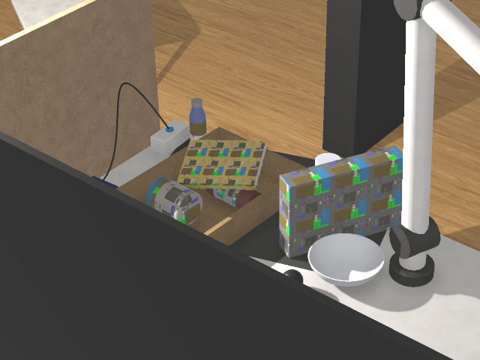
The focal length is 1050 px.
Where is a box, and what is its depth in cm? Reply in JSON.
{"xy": [340, 199], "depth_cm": 243.6}
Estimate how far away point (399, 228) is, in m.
2.323
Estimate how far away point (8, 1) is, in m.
5.530
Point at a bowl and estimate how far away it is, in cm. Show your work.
Position in the image: (346, 259)
Opposite edges: (308, 259), (383, 259)
Size in the image = 383 - 308 = 75 px
True size ≈ 17.2 cm
Depth = focal length × true size / size in the image = 1050 × 17.2 / 75 = 240.8 cm
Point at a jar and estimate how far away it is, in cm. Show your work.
Position in the image: (175, 200)
Opposite edges: (149, 187), (200, 212)
Size in the image = √((200 - 149)² + (212 - 187)²) = 57 px
True size ≈ 13.9 cm
Depth = focal length × true size / size in the image = 1050 × 13.9 / 57 = 256.1 cm
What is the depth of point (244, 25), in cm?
525.6
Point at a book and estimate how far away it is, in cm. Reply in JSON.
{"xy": [223, 164], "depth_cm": 261.3}
